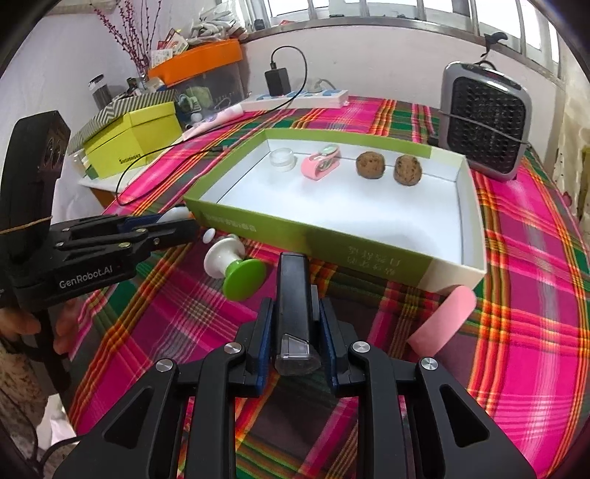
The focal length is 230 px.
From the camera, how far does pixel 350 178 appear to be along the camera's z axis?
0.220 metres

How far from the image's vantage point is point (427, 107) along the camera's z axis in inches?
14.31

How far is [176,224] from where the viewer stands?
14.7cm

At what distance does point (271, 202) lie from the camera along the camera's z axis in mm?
215

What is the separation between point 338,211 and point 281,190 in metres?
0.066

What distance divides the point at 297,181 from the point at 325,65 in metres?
0.475

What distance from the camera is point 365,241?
4.90 inches

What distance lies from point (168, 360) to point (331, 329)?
0.215 feet

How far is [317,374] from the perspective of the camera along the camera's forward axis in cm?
11.4

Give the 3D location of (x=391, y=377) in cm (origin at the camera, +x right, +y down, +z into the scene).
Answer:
(3.2, 4.3, 6.0)

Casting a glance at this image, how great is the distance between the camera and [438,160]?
0.186 metres

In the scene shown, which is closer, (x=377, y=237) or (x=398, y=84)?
(x=377, y=237)

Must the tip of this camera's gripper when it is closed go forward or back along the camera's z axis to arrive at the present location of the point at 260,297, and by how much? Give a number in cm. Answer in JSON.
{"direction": "forward", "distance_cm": 2.4}

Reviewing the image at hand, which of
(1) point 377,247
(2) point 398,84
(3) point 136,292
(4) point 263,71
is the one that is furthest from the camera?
(4) point 263,71

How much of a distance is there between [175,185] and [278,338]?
285 mm

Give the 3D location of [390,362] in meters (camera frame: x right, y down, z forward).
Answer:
(0.034, 0.041, 0.068)

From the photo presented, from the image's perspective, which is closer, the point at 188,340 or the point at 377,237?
the point at 188,340

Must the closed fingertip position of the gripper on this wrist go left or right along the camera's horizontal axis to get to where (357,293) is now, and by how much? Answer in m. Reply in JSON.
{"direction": "right", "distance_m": 0.040}

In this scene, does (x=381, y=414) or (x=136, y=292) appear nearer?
(x=381, y=414)

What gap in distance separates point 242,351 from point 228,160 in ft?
0.686

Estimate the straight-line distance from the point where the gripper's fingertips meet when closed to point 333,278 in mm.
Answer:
37

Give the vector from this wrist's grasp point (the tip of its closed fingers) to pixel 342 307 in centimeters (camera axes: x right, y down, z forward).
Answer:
(3.0, 0.2, 0.8)

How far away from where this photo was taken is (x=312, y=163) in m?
0.214

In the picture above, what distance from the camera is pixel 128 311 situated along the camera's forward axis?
163 millimetres

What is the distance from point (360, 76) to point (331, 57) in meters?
0.091

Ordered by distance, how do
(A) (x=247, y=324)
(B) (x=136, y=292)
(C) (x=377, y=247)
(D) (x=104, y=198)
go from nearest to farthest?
(A) (x=247, y=324) < (C) (x=377, y=247) < (B) (x=136, y=292) < (D) (x=104, y=198)

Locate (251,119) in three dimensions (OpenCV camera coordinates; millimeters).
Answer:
(-89, -271, 421)
